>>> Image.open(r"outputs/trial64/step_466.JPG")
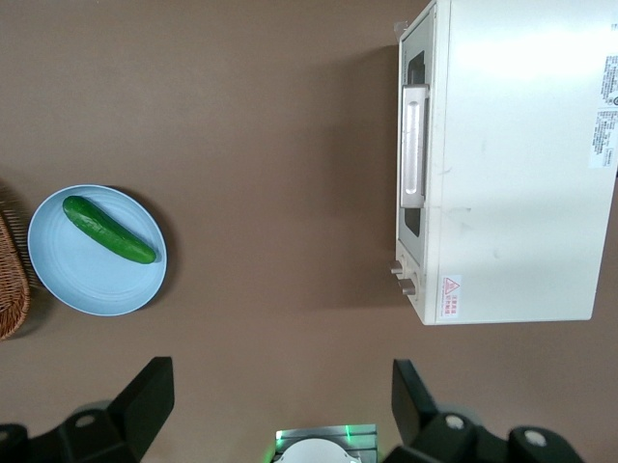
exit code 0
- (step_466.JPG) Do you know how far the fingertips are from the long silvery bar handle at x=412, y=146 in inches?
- 12.4 in
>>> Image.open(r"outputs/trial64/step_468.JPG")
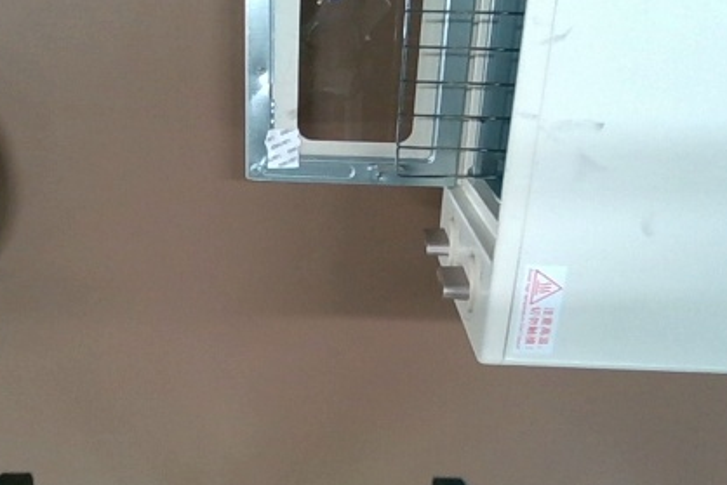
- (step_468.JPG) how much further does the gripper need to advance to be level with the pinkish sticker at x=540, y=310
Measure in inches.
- 8.6 in
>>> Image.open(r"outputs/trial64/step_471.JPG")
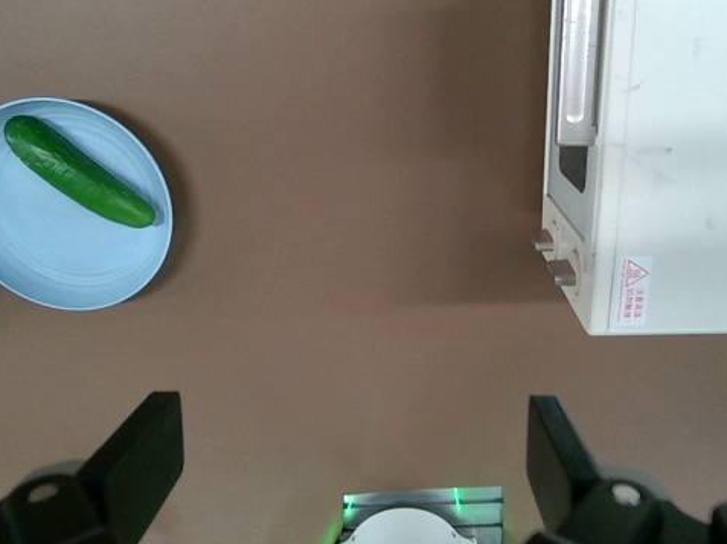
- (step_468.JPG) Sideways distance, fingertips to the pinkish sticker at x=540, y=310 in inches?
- right: 5.9 in
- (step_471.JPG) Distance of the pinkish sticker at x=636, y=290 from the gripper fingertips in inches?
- 12.8 in
